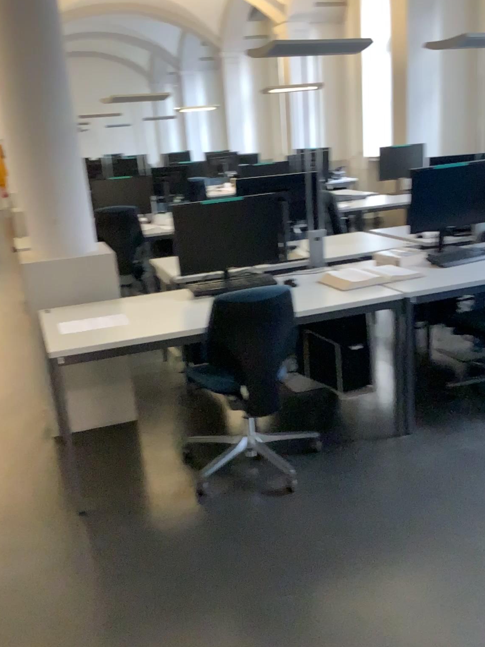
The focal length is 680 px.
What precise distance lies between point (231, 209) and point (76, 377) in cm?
125

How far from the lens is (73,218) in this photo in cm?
358

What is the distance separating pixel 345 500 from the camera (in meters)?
2.80

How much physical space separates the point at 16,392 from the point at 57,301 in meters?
1.11

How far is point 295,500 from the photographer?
2.83m

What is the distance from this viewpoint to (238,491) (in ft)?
9.63

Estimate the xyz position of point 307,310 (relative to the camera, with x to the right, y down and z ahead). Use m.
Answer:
(0.30, -0.06, 3.08)

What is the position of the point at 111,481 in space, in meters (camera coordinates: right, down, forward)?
(-0.60, 0.73, 3.12)

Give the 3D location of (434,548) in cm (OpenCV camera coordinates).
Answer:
(69, 81, 243)

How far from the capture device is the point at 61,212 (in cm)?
353

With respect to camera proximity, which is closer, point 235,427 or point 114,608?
point 114,608

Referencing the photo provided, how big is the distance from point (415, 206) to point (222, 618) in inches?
103

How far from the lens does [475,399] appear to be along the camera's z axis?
3.70 metres

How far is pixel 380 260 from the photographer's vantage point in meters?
3.83

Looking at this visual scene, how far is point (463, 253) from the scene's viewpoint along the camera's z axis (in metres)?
3.79

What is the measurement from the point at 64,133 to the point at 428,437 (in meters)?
2.39

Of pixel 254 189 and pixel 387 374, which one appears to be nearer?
pixel 387 374

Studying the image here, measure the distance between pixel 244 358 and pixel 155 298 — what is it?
71 centimetres

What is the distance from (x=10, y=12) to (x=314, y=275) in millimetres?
1953

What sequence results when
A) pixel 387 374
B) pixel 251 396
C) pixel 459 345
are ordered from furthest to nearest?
pixel 459 345 → pixel 387 374 → pixel 251 396

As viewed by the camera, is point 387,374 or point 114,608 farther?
point 387,374

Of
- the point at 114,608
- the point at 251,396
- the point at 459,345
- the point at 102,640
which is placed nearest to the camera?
the point at 102,640

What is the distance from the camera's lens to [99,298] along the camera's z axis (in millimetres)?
3553
